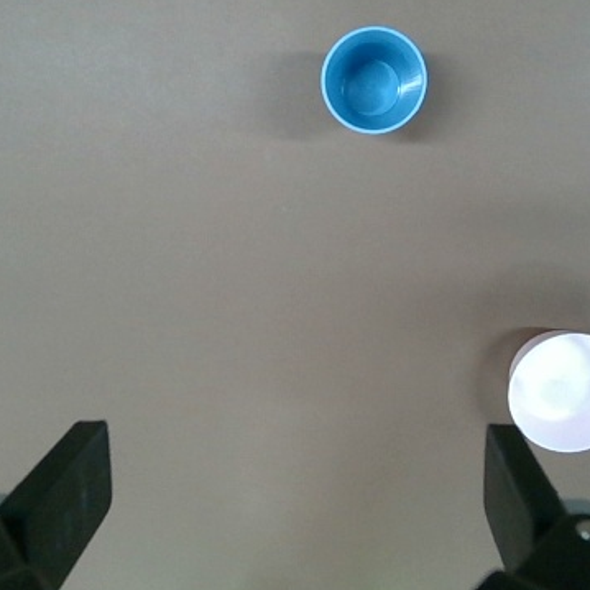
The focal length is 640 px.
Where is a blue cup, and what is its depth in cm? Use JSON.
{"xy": [373, 73], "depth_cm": 58.8}
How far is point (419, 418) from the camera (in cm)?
65.2
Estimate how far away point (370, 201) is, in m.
0.622
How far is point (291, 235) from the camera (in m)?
0.629
